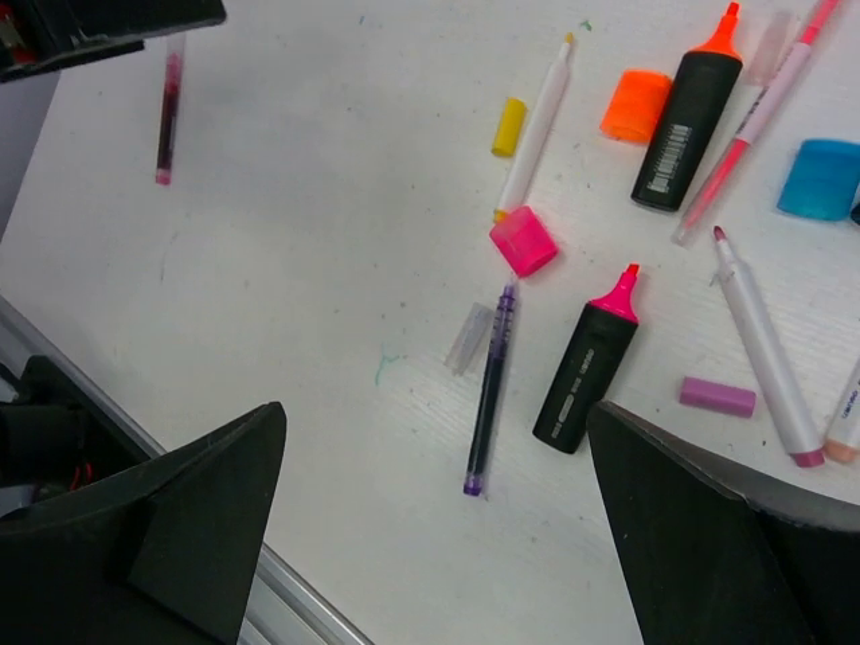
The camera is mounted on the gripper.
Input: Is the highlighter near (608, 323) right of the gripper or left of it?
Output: right
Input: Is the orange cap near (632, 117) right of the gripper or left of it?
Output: right
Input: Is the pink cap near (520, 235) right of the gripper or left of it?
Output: right
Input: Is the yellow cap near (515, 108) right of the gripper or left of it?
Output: right
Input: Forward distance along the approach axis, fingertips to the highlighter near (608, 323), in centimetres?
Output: 8.3
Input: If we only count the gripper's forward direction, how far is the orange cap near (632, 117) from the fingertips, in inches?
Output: 6.7
